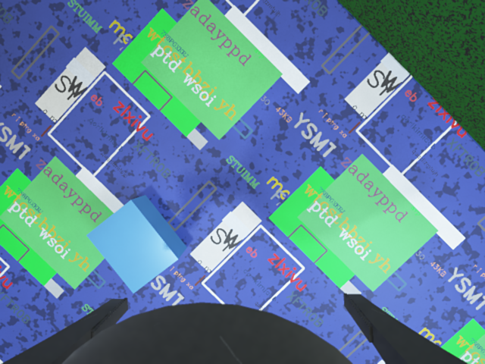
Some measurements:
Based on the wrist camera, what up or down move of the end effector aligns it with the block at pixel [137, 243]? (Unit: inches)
0.6 up
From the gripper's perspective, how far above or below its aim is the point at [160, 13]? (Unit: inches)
6.8 up
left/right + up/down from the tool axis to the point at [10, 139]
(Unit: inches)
6.7 left; 3.3 up
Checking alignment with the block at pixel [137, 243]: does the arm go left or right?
left
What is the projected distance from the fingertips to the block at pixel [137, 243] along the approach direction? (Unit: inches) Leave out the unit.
2.1
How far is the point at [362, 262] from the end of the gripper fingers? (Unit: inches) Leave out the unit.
4.7
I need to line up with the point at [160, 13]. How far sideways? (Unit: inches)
2.2 left
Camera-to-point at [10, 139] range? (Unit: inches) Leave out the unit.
9.0
